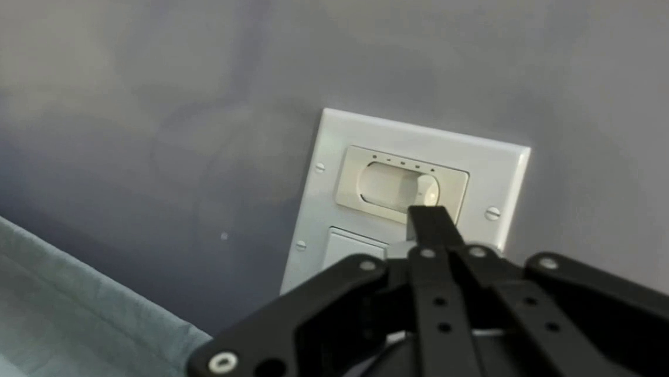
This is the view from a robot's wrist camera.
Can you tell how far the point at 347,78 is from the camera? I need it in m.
about 0.241 metres
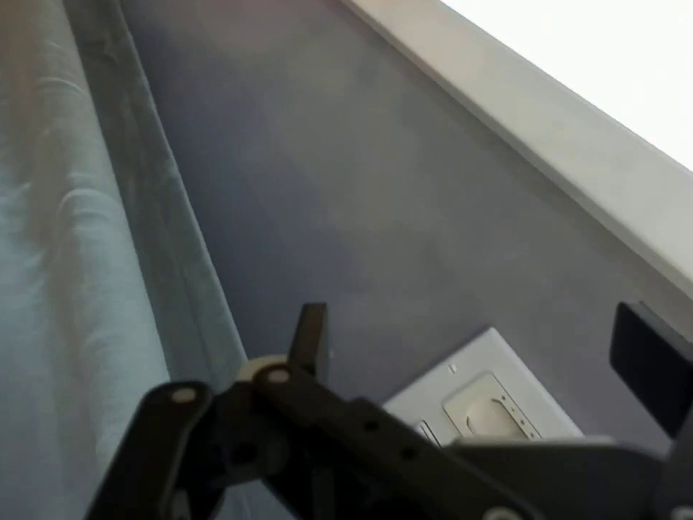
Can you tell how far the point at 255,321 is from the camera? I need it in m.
about 0.370 metres
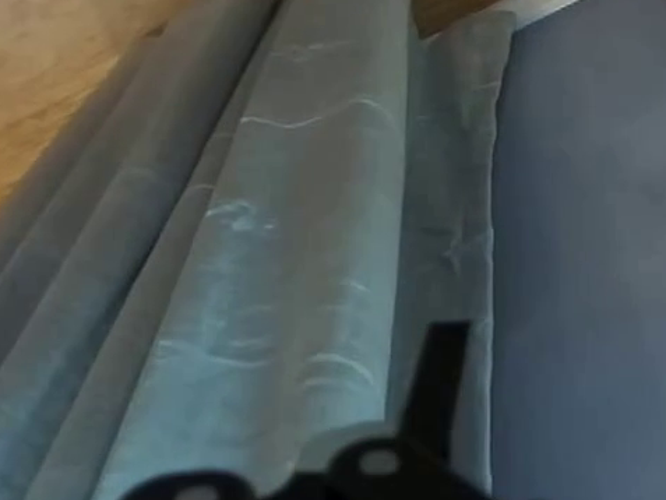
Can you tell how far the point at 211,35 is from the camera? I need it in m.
about 0.897 metres
